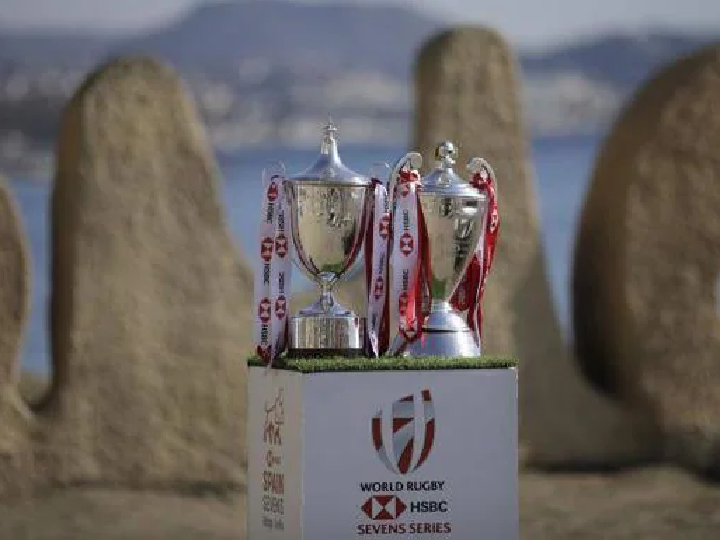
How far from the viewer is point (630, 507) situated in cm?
1849

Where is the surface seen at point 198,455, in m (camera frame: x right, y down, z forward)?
(-0.92, 1.06, 18.11)

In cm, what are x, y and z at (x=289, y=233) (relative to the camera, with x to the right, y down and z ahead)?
(-27, -14, 1238)

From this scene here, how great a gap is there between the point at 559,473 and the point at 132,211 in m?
3.21

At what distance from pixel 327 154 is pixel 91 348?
555 cm

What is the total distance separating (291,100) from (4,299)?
35.4m

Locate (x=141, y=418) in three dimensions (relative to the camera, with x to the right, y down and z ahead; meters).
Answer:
(-1.23, 0.84, 17.90)

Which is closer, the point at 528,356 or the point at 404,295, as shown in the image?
the point at 404,295

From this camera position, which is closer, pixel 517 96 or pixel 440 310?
pixel 440 310

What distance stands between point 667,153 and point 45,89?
32.7 m

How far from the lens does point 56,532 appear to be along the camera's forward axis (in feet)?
55.4

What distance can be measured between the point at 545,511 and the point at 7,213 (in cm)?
354

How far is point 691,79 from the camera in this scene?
1932 cm

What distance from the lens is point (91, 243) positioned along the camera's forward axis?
17.9 meters

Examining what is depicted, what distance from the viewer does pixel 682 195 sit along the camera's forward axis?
19.2m

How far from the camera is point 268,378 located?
1227 cm

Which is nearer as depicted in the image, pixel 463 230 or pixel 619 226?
pixel 463 230

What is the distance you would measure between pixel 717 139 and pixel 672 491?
2.17 metres

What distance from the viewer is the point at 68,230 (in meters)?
18.0

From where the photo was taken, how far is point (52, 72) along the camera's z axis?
168ft

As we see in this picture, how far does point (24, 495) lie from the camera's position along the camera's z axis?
17.5 metres
